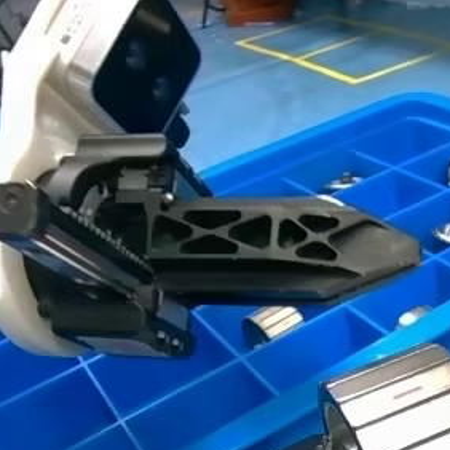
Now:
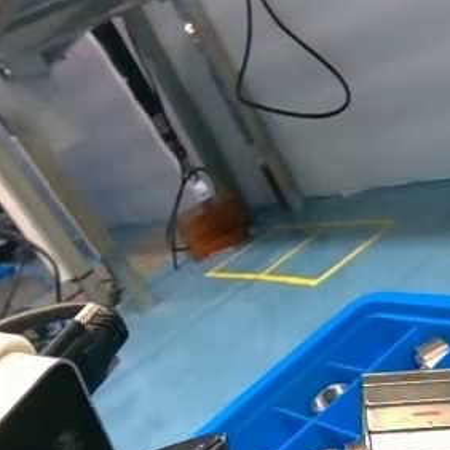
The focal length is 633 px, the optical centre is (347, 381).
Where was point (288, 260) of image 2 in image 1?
[329, 52]
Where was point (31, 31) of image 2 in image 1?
out of view
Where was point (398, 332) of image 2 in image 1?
[436, 140]
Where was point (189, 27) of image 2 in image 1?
out of view
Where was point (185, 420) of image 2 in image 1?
hidden
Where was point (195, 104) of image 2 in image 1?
out of view
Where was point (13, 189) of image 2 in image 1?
out of view
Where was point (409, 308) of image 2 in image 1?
out of view
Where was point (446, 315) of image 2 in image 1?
out of view
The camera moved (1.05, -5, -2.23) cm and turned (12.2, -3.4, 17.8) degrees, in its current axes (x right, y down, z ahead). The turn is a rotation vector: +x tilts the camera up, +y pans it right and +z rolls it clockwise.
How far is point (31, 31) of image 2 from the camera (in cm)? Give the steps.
In image 1: out of view, so can't triangulate
Depth by eye ≈ 80.5 cm
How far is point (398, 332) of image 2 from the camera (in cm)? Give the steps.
In image 1: (436, 140)
Lens distortion: small
Corrected for the turn = (436, 140) rotated by (-12.2, 3.4, -17.8) degrees = (414, 262)
Parallax in y = 262 − 332 = -70 px
Pixels from centre = 262 − 381 = -119 px
Depth = (focal length × move down − pixels from centre × move ahead) ÷ parallax = (633 × (-5) − (-119) × (-2.23)) ÷ (-70) = (-3165 − 265.37) ÷ (-70) = -3430.37 ÷ (-70) = 49.0 cm
